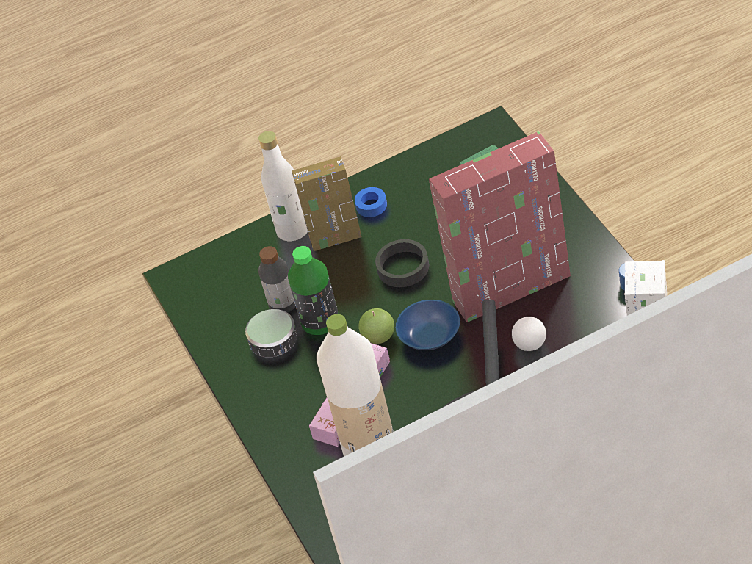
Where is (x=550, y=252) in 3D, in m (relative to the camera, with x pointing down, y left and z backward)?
(-0.049, -0.293, -3.353)

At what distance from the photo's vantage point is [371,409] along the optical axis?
10.211 ft

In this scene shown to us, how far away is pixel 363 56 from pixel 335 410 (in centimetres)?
185.5

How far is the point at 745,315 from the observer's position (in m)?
2.724

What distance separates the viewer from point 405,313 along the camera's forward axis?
3.384 metres

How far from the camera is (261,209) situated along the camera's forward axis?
178.17 inches

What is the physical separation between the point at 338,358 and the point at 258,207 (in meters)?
1.543

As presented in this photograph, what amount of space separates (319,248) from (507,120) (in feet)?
1.458

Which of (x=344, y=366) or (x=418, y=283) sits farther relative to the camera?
(x=418, y=283)

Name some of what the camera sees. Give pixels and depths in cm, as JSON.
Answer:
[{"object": "bowl", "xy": [427, 324], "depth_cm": 338.7}, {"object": "bottle", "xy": [311, 291], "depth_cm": 333.6}]

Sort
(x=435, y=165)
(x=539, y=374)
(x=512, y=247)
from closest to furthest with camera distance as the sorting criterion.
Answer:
(x=539, y=374)
(x=512, y=247)
(x=435, y=165)

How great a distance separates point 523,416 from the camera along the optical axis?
8.668 ft

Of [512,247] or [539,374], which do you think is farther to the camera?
[512,247]

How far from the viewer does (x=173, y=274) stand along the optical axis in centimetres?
356.8

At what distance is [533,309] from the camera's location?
3378 mm

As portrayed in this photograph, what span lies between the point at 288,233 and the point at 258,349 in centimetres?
27.0

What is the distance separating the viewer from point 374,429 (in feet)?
10.322

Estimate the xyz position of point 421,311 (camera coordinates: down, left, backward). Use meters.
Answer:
(0.051, -0.078, -3.394)
